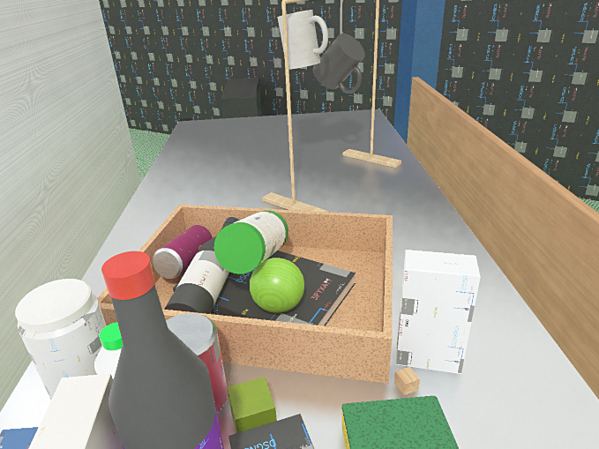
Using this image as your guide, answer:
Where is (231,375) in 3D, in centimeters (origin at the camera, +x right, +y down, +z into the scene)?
(-8.9, 19.7, 58.6)

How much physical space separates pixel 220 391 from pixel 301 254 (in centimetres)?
33.7

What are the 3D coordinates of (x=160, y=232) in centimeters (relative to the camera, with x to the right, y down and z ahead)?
(-24.0, 1.4, 76.4)

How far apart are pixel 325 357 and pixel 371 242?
0.294 metres

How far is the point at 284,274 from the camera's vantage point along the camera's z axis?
0.610 meters

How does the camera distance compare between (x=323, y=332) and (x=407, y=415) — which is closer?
(x=407, y=415)

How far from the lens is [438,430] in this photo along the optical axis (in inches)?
18.41

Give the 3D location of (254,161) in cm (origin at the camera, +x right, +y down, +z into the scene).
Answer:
(-12.3, -17.2, 122.3)

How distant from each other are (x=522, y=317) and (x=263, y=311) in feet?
1.236

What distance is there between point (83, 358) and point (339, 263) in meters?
0.434

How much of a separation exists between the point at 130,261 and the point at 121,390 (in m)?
0.097

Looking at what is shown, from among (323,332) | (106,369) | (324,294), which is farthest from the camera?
(324,294)

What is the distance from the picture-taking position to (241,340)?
57.7cm

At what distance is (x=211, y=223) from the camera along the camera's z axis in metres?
0.850

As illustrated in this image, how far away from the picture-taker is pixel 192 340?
489mm

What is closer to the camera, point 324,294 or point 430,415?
point 430,415

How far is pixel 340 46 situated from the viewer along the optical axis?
911mm

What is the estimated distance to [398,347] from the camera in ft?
1.893

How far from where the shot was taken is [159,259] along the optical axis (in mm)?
709

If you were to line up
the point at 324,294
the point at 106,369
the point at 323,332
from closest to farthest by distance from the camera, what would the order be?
1. the point at 106,369
2. the point at 323,332
3. the point at 324,294

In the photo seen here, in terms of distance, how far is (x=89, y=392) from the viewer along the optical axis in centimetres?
34.6

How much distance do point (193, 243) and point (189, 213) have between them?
0.355ft
